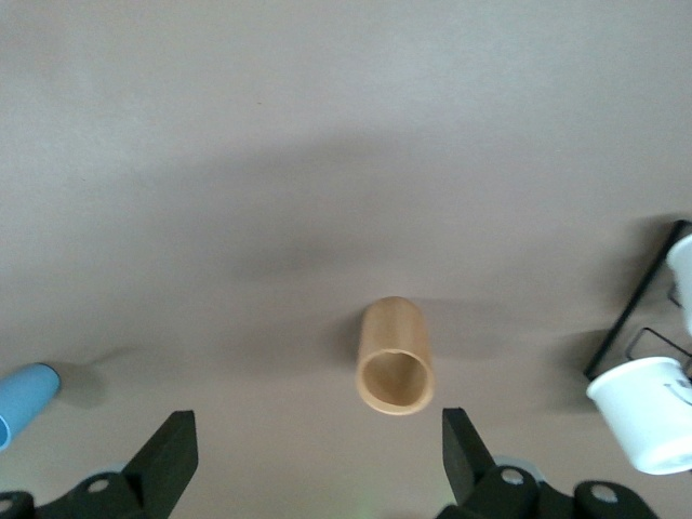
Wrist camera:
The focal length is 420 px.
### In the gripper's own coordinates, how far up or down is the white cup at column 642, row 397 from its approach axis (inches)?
The up/down move of the end effector in its own frame that lines it up with the white cup at column 642, row 397 is 4.1 in down.

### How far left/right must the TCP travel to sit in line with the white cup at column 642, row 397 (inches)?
That's 12.0 in right.

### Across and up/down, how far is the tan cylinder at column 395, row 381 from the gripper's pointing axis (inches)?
Move the gripper 2.7 in right and 4.7 in down.

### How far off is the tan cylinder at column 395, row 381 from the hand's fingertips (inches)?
About 13.6 in.

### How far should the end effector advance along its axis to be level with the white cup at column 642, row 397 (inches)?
9.3 in.

